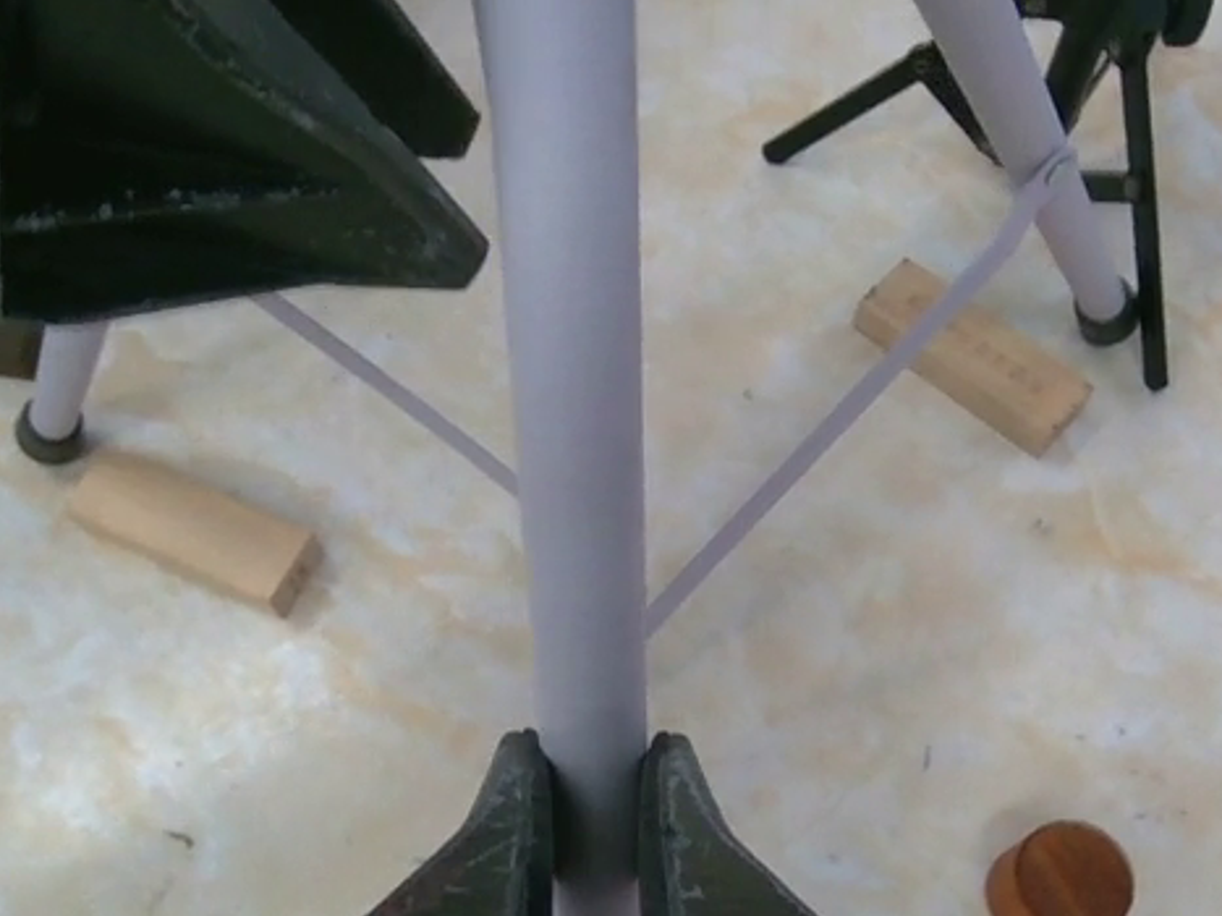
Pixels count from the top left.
1. From what you can see, is the tan wooden block at (142,503) too wide to fit between fingers opened to 1.4cm? Return a boolean.
True
2. Camera stays still; the tan wooden block at (142,503) moves. Right or left to be horizontally centred?
Right
3. Must the leg at (48,425) go left or right to be in the horizontal centre of the picture?
Right
